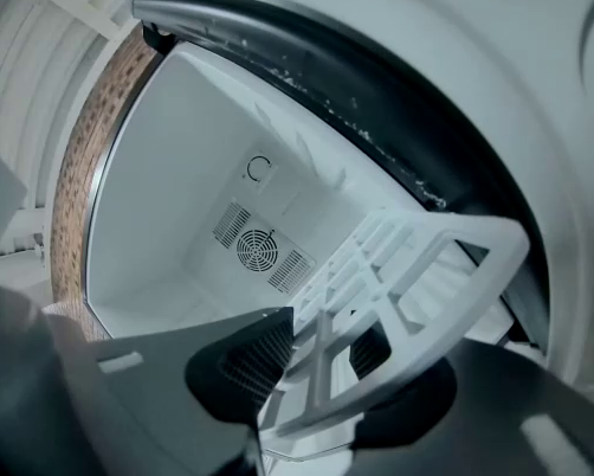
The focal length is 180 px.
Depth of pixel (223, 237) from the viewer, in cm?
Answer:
It's 35.1 centimeters away.
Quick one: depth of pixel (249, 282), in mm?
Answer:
Somewhere near 362 millimeters.
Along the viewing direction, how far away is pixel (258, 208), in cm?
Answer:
Depth: 32.6 centimeters.
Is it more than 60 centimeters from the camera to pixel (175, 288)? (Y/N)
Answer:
N
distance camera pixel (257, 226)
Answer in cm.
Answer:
About 33.3 centimeters.
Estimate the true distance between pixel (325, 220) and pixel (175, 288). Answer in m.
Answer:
It comes to 0.339 meters.
